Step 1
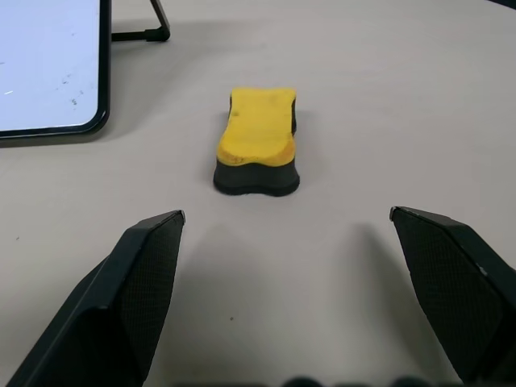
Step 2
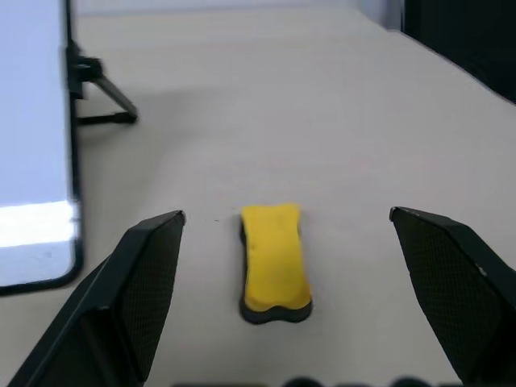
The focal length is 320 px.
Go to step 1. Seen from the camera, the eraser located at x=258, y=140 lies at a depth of 13 centimeters.
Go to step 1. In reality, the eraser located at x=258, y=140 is 3 centimeters wide.
